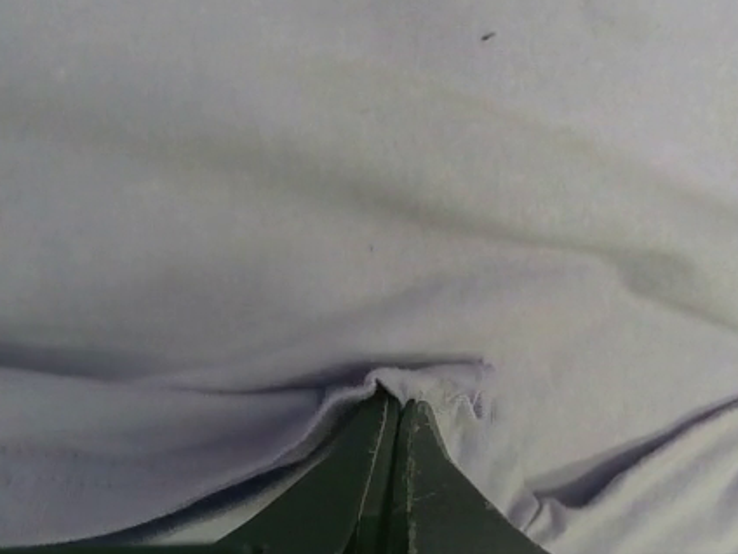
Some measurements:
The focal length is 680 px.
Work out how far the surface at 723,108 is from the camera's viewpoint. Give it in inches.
Roughly 7.0 inches.
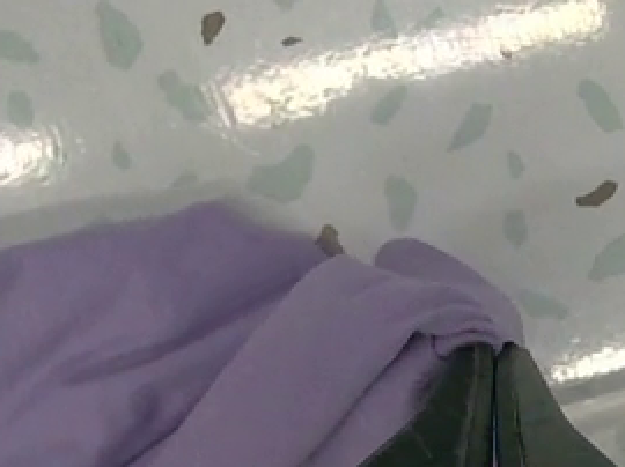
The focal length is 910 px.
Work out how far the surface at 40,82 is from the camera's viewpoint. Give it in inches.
Roughly 11.4 inches.
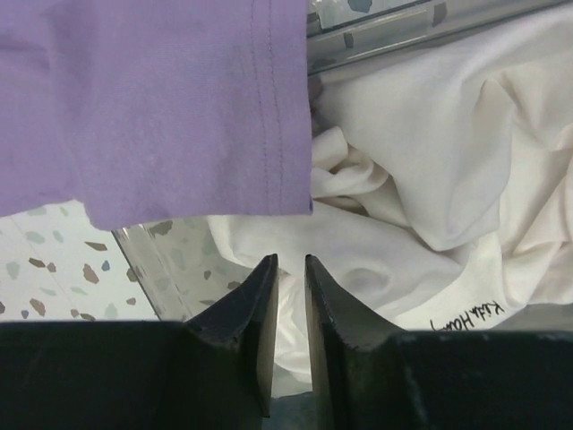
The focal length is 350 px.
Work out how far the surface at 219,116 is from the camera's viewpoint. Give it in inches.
Roughly 5.5 inches.
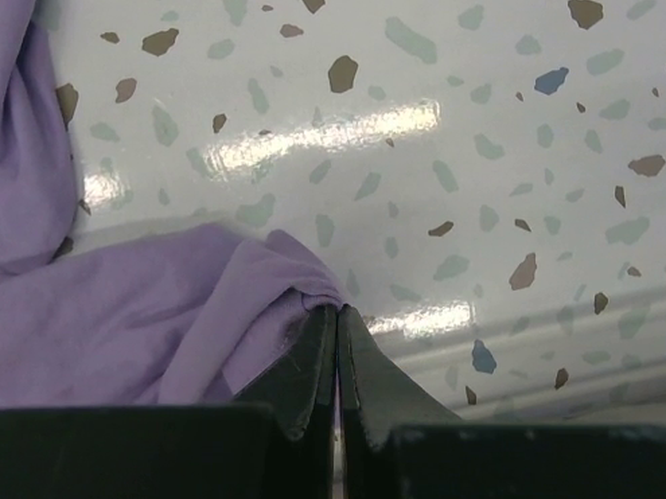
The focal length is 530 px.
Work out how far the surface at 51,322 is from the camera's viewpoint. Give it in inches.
Roughly 10.9 inches.
